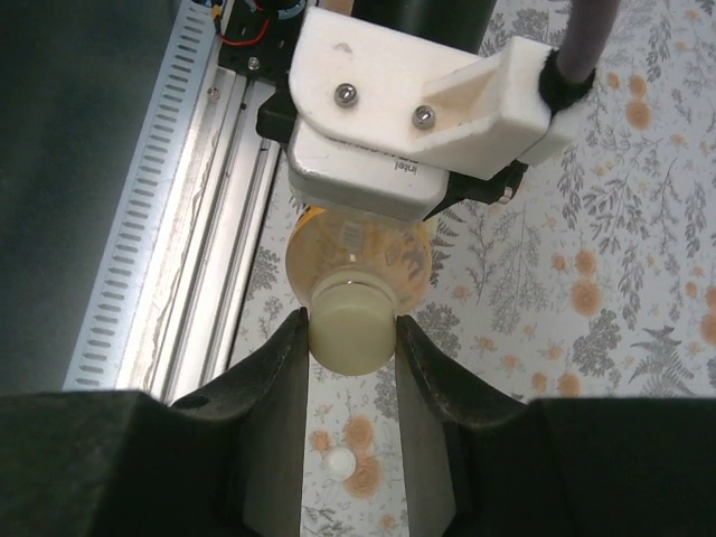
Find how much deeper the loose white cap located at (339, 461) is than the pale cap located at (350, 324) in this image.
28.0 centimeters
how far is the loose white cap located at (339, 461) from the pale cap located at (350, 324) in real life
32.8 centimeters
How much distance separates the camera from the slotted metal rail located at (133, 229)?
40.8 centimeters
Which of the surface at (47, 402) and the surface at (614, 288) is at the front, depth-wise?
the surface at (47, 402)
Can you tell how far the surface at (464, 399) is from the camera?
7.7 centimeters
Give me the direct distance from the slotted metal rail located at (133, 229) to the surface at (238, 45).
21.0 centimeters
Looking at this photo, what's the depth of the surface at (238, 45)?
43.8 centimeters
